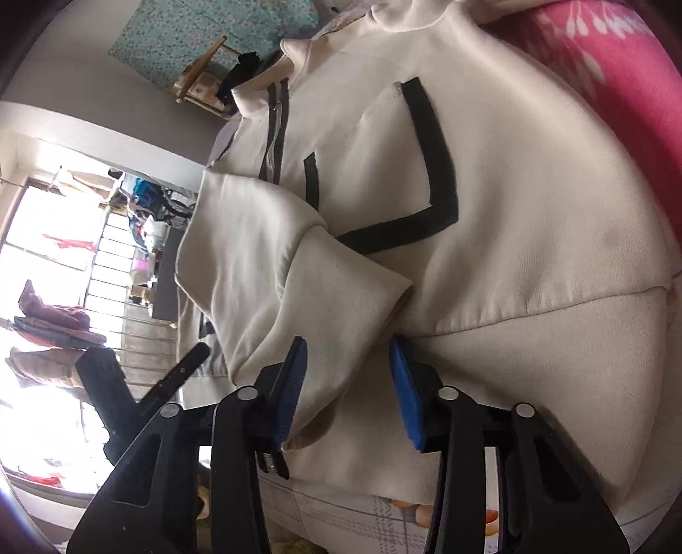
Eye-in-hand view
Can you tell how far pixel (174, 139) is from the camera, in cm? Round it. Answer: 113
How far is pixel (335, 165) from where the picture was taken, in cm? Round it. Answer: 19
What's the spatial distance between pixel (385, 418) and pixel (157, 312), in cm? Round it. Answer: 148
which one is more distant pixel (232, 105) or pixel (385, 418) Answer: pixel (232, 105)
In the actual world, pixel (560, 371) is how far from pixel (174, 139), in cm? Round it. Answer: 175
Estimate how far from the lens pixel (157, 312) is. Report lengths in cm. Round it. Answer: 115
